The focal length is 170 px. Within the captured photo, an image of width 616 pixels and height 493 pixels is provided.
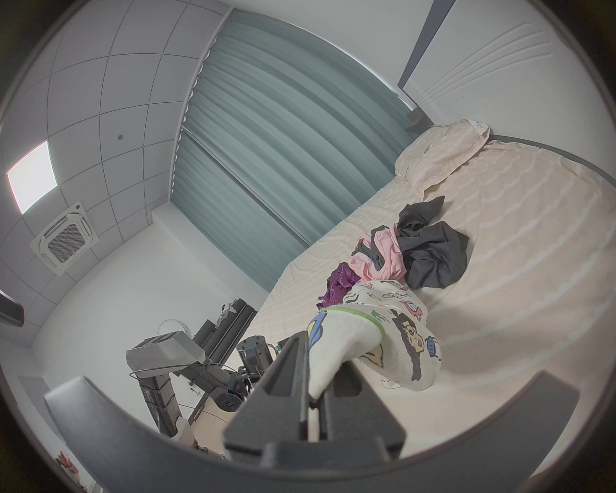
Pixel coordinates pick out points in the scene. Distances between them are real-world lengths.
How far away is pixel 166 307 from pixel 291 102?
3375 millimetres

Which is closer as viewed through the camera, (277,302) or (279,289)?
(277,302)

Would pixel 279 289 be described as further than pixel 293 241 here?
No

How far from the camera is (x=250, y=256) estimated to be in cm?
266.2

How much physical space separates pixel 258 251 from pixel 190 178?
1635 millimetres

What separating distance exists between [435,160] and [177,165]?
3.270 meters

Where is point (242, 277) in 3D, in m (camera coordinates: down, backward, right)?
(0.570, -2.977, -1.224)

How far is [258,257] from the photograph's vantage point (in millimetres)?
2602

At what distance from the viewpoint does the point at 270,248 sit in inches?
93.53

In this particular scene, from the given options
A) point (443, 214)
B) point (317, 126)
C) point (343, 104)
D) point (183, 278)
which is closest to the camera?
point (443, 214)

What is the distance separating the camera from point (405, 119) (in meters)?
1.085

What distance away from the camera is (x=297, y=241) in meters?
2.126

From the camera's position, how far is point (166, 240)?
2.656m

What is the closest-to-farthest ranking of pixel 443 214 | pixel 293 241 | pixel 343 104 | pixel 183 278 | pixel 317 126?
pixel 443 214 → pixel 343 104 → pixel 317 126 → pixel 293 241 → pixel 183 278

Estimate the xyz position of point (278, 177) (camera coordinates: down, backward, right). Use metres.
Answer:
(-0.750, -1.725, -0.312)

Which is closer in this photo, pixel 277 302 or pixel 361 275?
pixel 361 275

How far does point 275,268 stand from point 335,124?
210.6cm

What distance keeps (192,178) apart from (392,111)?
9.061 ft

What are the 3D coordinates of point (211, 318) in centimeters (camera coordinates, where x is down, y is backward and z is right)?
(127.2, -255.0, -169.6)

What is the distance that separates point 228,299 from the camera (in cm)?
291.2

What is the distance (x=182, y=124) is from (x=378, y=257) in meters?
2.935

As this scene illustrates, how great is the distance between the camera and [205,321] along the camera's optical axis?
2461 millimetres

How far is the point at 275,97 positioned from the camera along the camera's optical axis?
1234 mm
